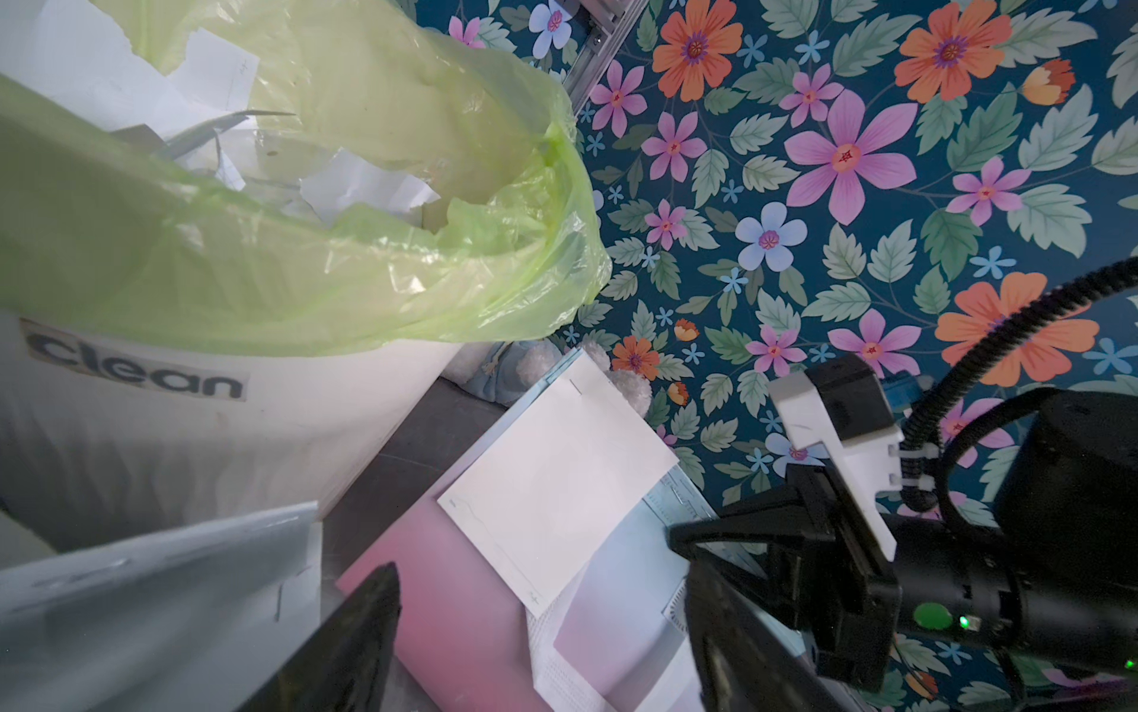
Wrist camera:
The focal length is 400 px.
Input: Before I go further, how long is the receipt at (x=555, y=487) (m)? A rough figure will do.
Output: It measures roughly 0.12 m.
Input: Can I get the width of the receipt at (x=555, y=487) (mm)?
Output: I'd put it at 83 mm.
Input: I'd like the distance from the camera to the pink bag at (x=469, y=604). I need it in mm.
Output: Roughly 216 mm from the viewpoint.
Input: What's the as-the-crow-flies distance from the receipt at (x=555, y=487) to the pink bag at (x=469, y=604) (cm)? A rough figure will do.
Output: About 7 cm apart.
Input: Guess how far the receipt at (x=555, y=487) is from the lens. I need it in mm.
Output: About 229 mm.
